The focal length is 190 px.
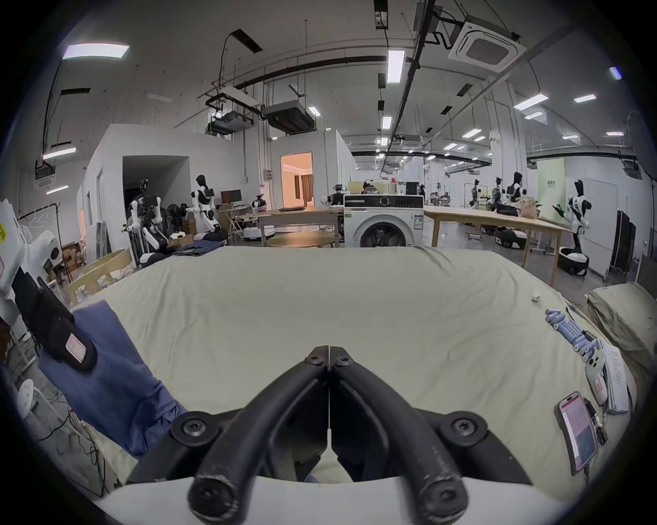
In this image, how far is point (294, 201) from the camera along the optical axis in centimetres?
680.8

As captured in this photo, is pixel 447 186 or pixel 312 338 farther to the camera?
pixel 447 186

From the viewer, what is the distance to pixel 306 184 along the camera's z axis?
6647 mm

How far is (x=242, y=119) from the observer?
4.348 m

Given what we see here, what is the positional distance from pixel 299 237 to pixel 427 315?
5.685 feet

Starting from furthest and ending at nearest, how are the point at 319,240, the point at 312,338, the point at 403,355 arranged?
the point at 319,240 → the point at 312,338 → the point at 403,355

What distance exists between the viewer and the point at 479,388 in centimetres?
20.1

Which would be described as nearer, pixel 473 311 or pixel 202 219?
pixel 473 311

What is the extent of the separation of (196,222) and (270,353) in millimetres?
5299

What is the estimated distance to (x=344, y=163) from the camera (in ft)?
21.962

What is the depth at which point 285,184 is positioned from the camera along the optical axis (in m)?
6.496

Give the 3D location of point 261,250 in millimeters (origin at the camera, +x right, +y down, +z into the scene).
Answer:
(-378, -67, 1052)

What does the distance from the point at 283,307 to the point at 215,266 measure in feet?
1.758

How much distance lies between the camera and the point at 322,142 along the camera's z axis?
220.05 inches

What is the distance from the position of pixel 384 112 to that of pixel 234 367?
32.957 ft

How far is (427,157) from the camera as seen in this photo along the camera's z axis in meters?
6.436

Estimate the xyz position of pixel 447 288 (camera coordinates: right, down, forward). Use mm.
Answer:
(360, 78, 517)

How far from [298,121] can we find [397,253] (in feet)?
18.676

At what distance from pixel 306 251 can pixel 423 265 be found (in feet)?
1.863

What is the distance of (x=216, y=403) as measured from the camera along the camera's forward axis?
211 millimetres

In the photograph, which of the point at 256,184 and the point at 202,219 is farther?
the point at 256,184

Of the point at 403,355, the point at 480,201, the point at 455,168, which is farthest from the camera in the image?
the point at 455,168

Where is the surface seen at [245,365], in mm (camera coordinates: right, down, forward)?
(-147, 183, 295)
